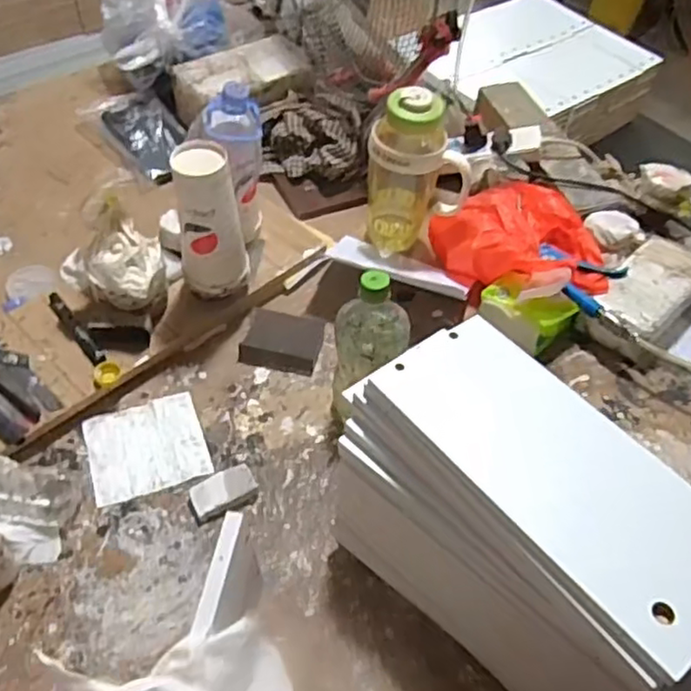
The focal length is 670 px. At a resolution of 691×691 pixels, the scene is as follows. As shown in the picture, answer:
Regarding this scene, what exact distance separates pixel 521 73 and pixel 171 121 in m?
1.783

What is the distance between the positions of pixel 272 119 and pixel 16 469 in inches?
26.37

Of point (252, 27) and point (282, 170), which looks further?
point (252, 27)

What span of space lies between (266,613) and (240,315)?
0.391 metres

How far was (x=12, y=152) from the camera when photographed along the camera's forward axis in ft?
3.439

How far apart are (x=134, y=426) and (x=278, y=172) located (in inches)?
20.17

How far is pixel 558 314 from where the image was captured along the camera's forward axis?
0.884 meters

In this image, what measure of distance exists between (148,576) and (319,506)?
18.7 centimetres

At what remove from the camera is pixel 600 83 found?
2363mm

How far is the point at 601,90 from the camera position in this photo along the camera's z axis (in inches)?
91.66

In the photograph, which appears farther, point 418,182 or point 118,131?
point 118,131

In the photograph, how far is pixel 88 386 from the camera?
770 mm

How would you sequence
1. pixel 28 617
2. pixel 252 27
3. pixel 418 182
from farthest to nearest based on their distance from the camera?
pixel 252 27 > pixel 418 182 > pixel 28 617

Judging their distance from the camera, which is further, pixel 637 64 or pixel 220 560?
pixel 637 64

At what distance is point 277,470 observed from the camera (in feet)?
2.492

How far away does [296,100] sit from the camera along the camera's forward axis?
3.674 feet

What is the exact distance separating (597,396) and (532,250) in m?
0.219

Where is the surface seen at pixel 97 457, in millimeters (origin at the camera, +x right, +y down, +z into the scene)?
(-275, 124, 748)

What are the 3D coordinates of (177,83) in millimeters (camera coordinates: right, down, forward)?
(-268, -418, 1071)

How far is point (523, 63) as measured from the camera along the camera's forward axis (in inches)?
97.93

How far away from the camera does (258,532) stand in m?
0.704

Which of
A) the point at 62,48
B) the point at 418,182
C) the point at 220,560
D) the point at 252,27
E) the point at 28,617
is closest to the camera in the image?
the point at 220,560

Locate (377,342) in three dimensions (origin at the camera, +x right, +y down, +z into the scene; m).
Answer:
(0.034, -0.003, 0.710)
